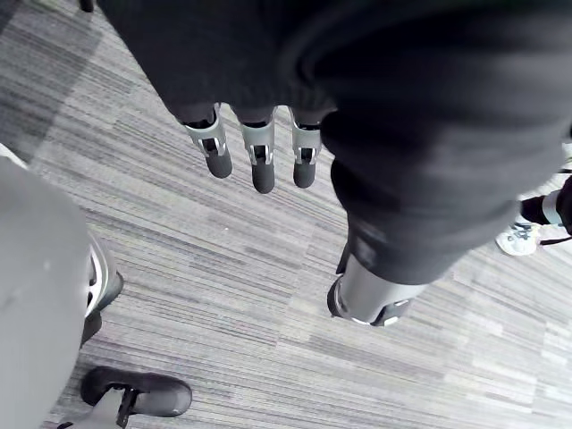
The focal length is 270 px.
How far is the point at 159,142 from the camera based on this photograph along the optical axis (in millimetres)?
545

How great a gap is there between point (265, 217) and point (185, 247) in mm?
182

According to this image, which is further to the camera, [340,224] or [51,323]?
[340,224]

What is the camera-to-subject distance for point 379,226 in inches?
2.58

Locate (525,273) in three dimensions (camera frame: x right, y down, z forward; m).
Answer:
(0.793, 0.171, 0.938)

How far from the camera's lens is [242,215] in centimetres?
60.4

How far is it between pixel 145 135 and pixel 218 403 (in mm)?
566

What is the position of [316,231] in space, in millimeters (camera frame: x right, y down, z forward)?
(54, 20, 667)

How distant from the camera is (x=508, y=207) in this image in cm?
6.3

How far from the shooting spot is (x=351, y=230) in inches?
3.08

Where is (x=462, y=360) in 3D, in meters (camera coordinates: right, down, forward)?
(0.495, 0.404, 0.809)

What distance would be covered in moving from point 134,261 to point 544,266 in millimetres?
1291

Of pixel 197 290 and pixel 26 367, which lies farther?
pixel 197 290

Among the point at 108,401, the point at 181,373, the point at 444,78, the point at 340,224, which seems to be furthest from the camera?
the point at 340,224

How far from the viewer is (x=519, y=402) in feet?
2.908

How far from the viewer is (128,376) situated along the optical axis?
0.509 metres

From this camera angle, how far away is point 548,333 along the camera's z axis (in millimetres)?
964

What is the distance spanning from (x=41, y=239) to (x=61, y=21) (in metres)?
0.641

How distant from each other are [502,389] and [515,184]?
1.143 meters

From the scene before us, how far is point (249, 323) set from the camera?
599mm

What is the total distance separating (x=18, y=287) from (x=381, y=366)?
2.530 feet

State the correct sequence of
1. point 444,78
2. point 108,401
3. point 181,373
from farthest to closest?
point 181,373, point 108,401, point 444,78

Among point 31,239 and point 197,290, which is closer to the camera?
point 31,239
